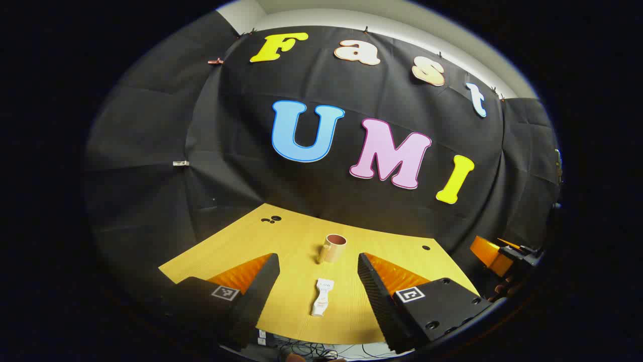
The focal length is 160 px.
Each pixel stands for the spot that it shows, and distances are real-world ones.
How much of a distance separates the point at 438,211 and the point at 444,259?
307 millimetres

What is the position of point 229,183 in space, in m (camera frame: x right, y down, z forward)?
(-0.489, -0.007, 0.765)

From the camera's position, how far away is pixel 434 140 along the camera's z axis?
594 millimetres

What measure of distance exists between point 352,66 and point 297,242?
0.934 metres

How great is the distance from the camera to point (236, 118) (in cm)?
67.6

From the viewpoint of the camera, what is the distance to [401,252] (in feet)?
2.041

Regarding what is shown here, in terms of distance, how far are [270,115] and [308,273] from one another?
29.81 inches

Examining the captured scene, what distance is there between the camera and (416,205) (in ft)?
2.352

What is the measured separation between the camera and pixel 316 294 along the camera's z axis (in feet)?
1.157

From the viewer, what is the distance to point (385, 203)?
2.437 feet

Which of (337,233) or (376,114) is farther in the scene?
(337,233)

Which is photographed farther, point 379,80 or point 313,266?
point 379,80

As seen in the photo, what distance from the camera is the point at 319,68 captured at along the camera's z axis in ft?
1.866

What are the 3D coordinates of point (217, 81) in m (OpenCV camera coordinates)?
(-0.550, -0.621, 0.549)

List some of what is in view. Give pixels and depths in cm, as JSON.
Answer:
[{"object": "white toothpaste tube", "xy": [321, 297], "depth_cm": 31.6}, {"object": "yellow wooden desktop", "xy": [296, 241], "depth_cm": 60.4}, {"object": "tan cup", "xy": [333, 247], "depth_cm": 49.6}]

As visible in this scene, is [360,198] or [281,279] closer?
[281,279]

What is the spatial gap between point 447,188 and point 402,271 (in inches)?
31.96

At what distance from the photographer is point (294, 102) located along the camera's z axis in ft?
2.091
